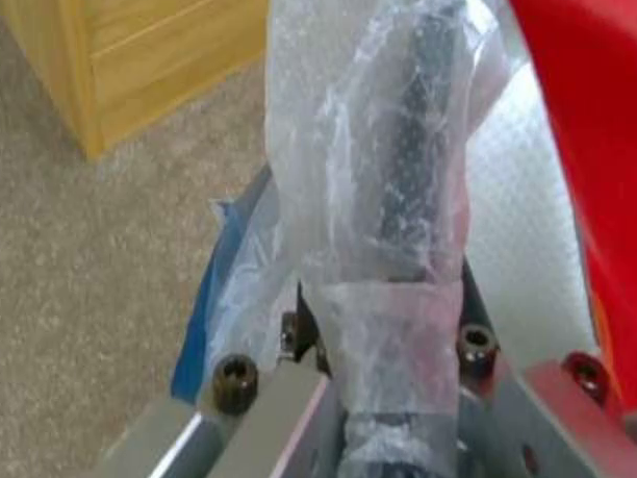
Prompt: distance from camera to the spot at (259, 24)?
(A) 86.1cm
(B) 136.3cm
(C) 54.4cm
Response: (C) 54.4cm

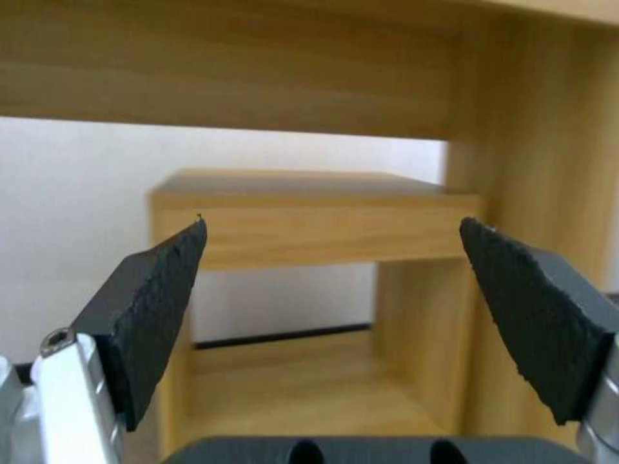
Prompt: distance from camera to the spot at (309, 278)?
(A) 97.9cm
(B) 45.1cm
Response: (A) 97.9cm

